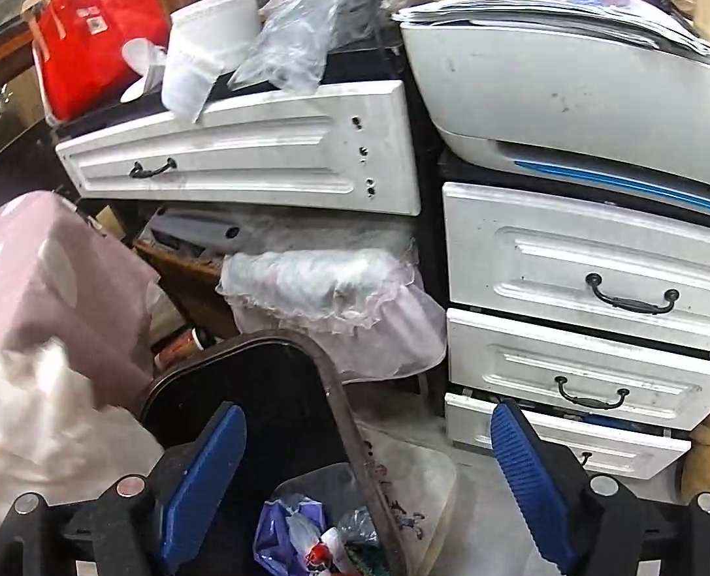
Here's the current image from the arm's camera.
Query: Next: the white printer at (630, 125) or the spot at pixel (555, 458), which is closer to the camera?
Result: the spot at pixel (555, 458)
Query: Checking: how far is the spot at pixel (100, 354) from my camera right now, in centimeters?
Result: 30.6 cm
Query: Find out if the spot at pixel (305, 122) is farther than 97 cm from the camera
(yes/no)
Result: no
Query: how far apart the white printer at (630, 125) and the spot at pixel (695, 393)
Measure in centimeters.
Result: 40.0 cm
Query: depth of the spot at pixel (575, 222)
Measure in centimeters.
Result: 33.8 cm
